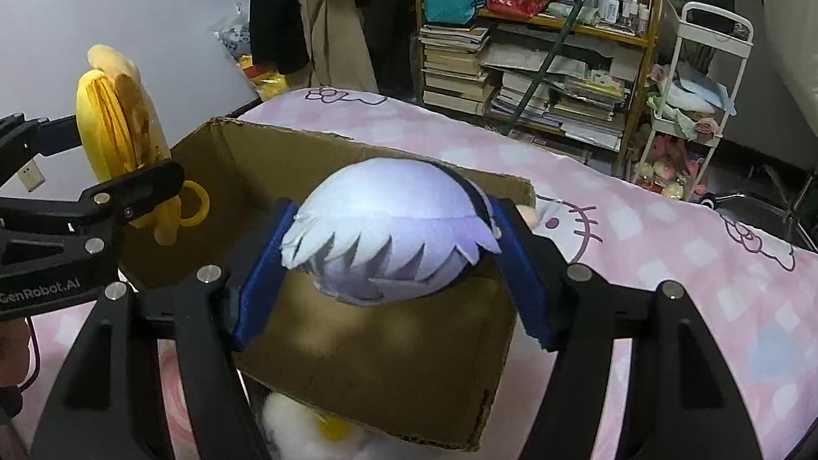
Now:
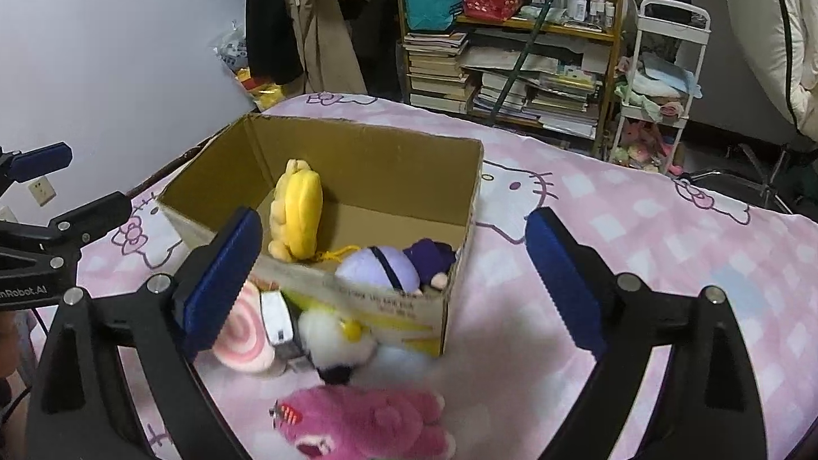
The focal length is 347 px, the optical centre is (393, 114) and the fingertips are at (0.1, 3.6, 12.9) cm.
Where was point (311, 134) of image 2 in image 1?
[294, 149]
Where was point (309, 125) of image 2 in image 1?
[292, 138]
